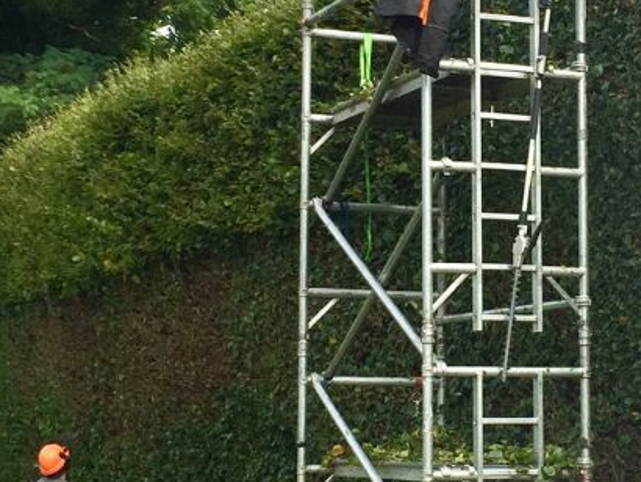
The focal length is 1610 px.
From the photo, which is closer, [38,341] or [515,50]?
[515,50]

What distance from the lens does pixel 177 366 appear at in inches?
563

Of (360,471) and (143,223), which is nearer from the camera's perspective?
(360,471)

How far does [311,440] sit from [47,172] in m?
6.31

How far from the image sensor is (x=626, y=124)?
27.2 feet

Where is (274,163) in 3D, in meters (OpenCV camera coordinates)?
(-0.35, -0.59, 12.32)

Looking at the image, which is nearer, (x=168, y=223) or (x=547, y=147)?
(x=547, y=147)

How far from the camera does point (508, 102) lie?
932cm

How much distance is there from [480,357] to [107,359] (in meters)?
7.25

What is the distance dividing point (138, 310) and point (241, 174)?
111 inches

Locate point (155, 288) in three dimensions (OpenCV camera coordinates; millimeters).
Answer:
(-1490, 431, 14720)

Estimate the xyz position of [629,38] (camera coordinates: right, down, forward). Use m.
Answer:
(1.62, -1.06, 8.35)

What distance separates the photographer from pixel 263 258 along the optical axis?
12.6m

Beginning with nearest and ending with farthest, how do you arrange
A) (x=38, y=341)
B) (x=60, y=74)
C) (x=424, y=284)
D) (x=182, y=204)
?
(x=424, y=284) < (x=182, y=204) < (x=38, y=341) < (x=60, y=74)

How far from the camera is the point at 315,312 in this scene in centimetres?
1186

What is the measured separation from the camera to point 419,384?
9794mm

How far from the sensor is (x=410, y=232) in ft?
28.7

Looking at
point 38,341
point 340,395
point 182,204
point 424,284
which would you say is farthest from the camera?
point 38,341

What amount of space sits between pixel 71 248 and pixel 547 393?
8.38 m

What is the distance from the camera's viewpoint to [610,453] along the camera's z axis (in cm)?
836

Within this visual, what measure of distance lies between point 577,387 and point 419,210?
1.49 m

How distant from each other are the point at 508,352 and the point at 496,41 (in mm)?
1954

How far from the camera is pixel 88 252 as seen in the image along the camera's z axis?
1582cm
